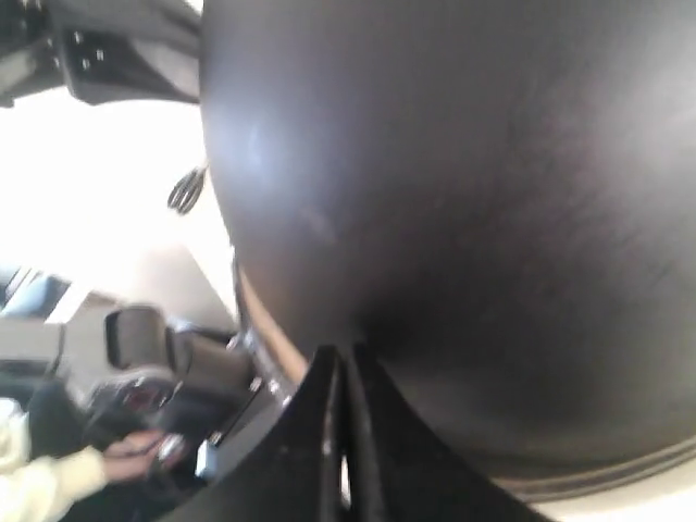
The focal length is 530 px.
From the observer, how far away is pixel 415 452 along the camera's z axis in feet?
0.250

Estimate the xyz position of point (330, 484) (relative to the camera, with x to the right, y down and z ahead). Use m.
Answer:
(-0.002, 0.031, 0.068)

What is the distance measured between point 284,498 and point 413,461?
0.063ft

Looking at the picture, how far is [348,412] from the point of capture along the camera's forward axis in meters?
0.098

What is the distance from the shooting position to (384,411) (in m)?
0.088

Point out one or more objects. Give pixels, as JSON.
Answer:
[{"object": "grey equipment box", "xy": [119, 331]}]

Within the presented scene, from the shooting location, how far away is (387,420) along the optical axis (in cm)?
8.5

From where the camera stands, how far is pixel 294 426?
84 millimetres

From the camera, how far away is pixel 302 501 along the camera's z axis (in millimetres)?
64

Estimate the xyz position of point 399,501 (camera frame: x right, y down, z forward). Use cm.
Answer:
(0.6, 3.1, 6.3)

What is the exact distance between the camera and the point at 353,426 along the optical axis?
0.093 m

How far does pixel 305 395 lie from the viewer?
0.094m
